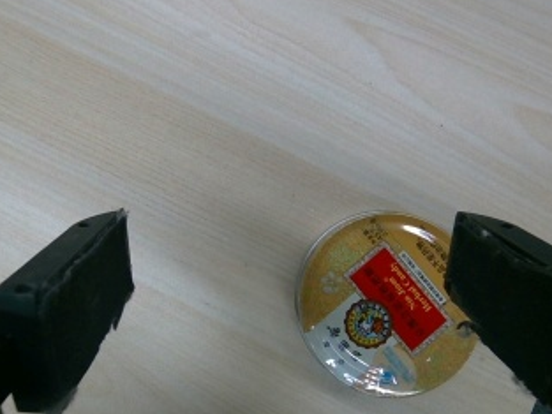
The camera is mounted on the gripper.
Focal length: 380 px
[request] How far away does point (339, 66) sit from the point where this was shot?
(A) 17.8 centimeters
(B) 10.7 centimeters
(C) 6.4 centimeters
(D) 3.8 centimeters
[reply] A
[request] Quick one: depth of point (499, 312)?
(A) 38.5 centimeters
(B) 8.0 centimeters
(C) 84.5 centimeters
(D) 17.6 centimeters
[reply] B
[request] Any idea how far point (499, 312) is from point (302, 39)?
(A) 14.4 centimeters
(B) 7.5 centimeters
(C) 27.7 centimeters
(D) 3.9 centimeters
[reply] A
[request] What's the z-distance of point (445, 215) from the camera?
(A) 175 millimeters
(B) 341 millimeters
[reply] A
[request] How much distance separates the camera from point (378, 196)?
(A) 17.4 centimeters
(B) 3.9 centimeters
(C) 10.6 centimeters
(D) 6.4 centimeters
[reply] A
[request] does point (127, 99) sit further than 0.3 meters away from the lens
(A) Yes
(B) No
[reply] B
